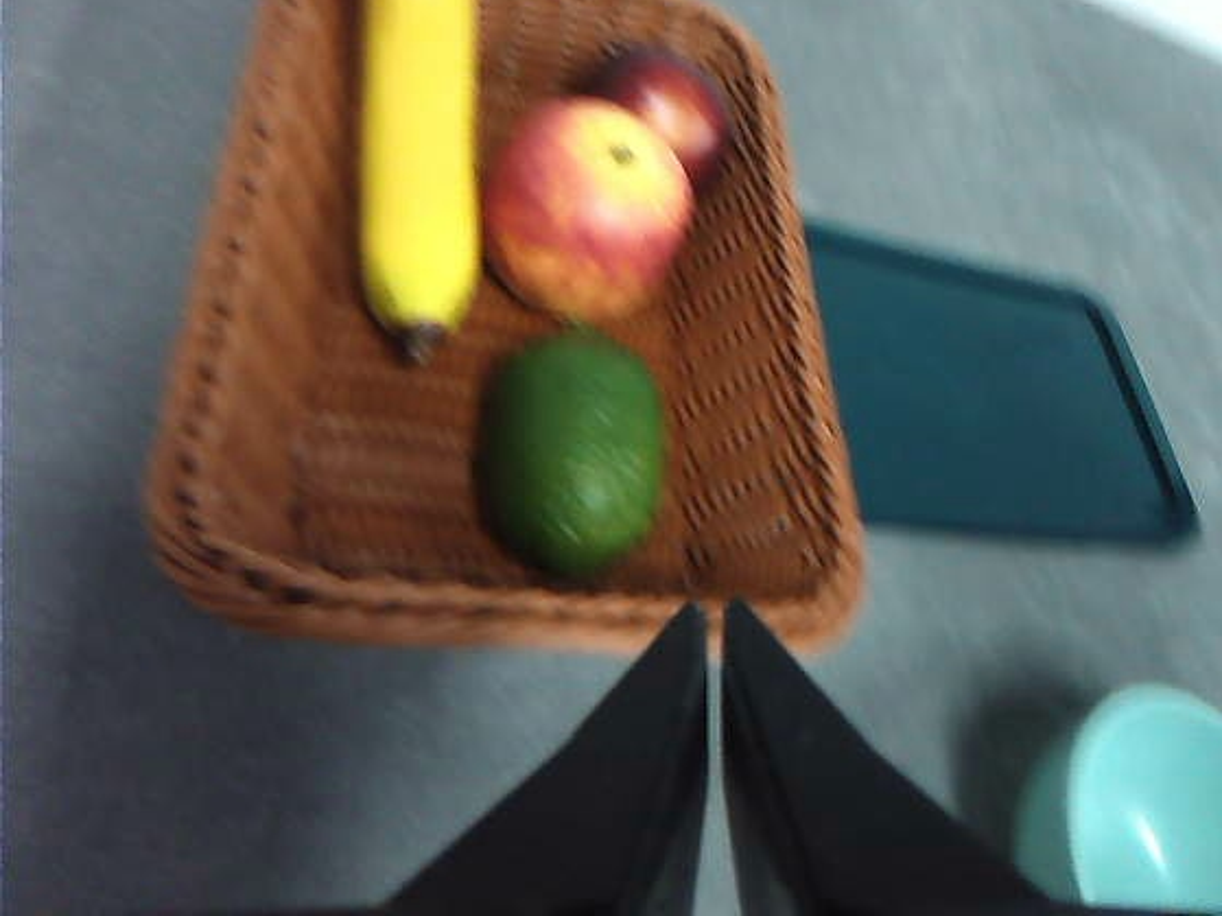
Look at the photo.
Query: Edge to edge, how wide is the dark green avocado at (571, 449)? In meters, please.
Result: I'd estimate 0.058 meters.
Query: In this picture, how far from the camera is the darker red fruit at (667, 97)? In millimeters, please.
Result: Close to 366 millimeters.
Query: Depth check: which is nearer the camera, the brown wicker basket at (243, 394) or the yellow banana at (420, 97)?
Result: The brown wicker basket, by the look of it.
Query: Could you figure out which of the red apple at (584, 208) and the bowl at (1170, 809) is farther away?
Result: The more distant is the bowl.
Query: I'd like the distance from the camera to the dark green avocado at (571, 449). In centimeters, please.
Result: Around 28.4 centimeters.
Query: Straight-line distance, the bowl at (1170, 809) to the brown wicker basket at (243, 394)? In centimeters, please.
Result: It's about 35.2 centimeters.
